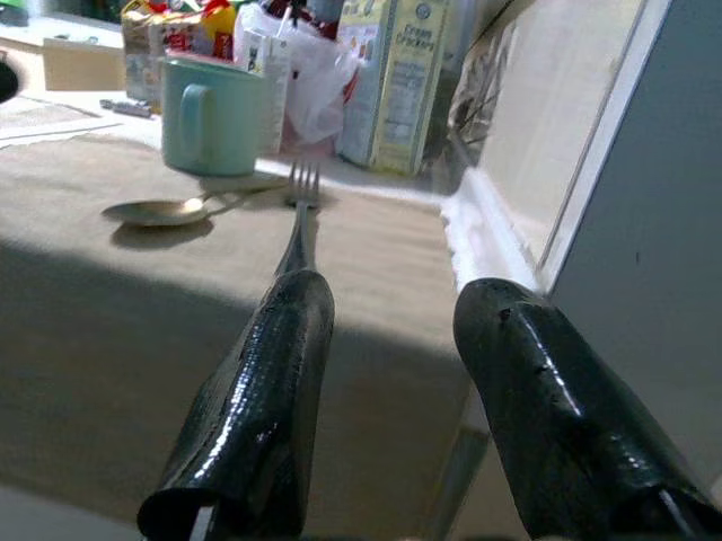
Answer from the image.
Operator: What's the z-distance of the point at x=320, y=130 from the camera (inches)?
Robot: ~19.7in
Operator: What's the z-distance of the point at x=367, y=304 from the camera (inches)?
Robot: ~8.1in
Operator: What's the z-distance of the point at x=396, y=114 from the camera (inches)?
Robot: ~18.9in
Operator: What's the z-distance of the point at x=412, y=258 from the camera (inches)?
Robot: ~10.7in
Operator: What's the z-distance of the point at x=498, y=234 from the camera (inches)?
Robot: ~9.4in
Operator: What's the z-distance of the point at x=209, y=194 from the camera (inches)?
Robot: ~12.4in
